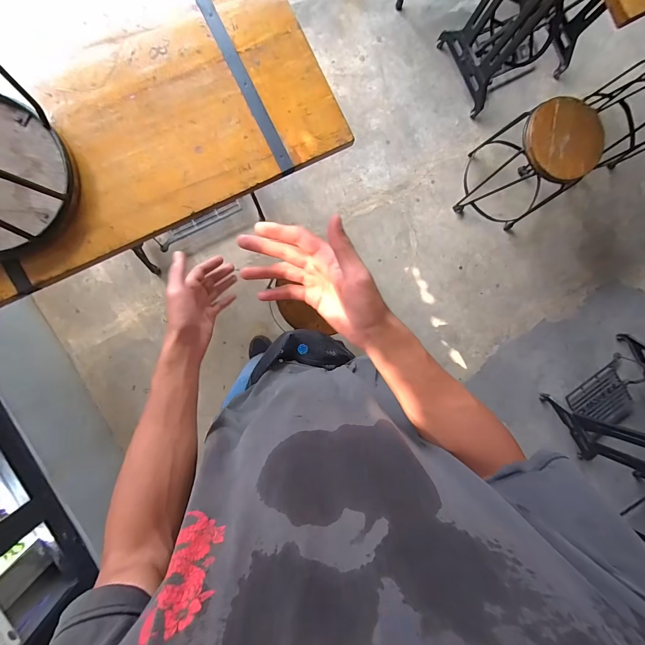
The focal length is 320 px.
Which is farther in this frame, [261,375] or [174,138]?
[174,138]

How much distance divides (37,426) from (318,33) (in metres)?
1.84

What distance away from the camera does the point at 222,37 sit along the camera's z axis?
640 millimetres

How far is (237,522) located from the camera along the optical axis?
252 millimetres

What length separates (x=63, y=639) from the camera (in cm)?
22.0

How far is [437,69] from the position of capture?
4.687 ft

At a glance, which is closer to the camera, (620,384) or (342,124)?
(342,124)

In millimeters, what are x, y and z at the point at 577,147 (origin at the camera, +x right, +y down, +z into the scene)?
(851, -585, 1060)

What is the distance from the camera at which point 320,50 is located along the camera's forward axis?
1.36 m

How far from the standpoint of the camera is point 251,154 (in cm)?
65.7

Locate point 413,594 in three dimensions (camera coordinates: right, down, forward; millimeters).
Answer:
(52, 155, 182)

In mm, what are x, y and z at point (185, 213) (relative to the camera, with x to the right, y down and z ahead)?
(-281, -224, 650)

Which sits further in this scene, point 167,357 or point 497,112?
point 497,112

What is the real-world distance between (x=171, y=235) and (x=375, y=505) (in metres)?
1.32

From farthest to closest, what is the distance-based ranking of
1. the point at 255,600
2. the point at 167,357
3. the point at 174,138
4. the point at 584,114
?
the point at 584,114 > the point at 174,138 > the point at 167,357 > the point at 255,600

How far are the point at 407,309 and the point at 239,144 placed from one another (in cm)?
105.1

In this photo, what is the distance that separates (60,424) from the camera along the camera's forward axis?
3.578 feet

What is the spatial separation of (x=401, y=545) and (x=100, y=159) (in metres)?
0.79

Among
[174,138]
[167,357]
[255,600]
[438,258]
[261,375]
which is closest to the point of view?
[255,600]

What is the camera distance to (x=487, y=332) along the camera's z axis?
4.982 ft

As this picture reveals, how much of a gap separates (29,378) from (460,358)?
1658 mm

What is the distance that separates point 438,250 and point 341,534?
1.45 m

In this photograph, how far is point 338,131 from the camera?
671mm
